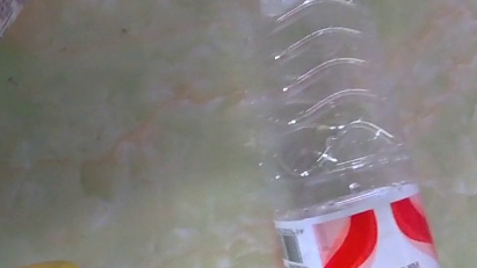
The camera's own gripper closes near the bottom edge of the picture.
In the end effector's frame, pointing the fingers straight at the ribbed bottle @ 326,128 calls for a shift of 0.9 centimetres to the right and 5.4 centimetres down.
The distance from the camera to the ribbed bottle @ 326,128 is 24.6 centimetres.
